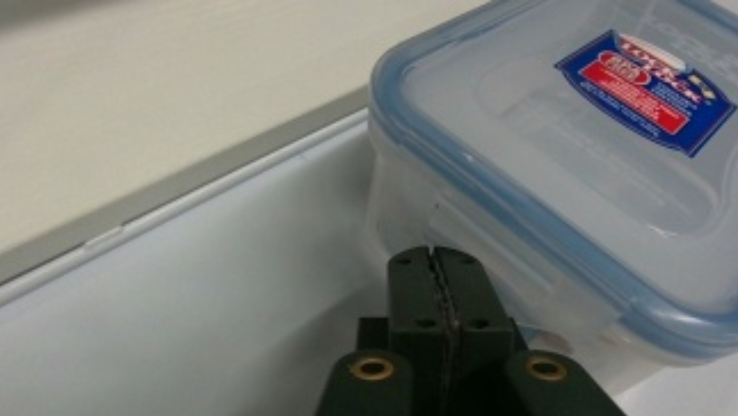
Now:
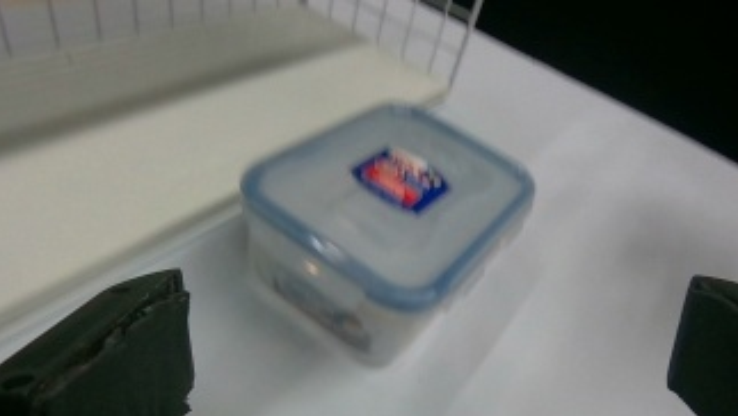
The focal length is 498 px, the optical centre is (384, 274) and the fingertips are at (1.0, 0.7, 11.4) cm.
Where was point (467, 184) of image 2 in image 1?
out of view
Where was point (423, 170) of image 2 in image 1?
[680, 70]
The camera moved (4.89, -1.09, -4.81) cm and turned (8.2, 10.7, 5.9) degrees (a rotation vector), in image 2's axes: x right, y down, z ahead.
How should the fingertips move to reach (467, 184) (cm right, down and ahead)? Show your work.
Match in image 1: out of view, so can't triangulate
Depth by eye ≈ 22.2 cm
Right of the camera = (x - centre x) × depth / focal length = (467 - 384) × 22.2 / 498 = 3.7 cm
Down from the camera = (y - centre y) × depth / focal length = (184 - 274) × 22.2 / 498 = -4.0 cm
From the fingertips = (right, down, depth) - fingertips = (3.7, -4.0, 22.2) - (1.0, 0.7, 11.4) = (2.7, -4.7, 10.8) cm
Between the fingers? no
